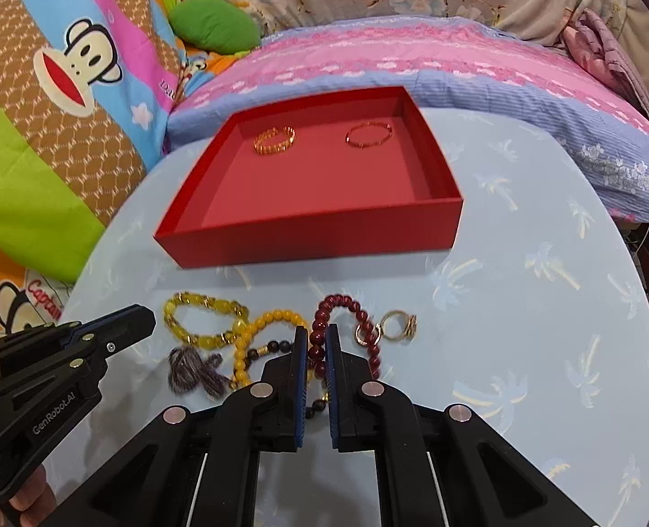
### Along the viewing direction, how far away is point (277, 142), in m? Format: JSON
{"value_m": 0.351}

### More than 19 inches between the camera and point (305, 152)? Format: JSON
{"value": false}

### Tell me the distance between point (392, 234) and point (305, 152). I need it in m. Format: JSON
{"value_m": 0.187}

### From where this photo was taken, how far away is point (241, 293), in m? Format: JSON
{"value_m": 0.216}

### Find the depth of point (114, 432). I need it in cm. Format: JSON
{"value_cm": 15.5}

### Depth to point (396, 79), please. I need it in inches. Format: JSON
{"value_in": 14.2}

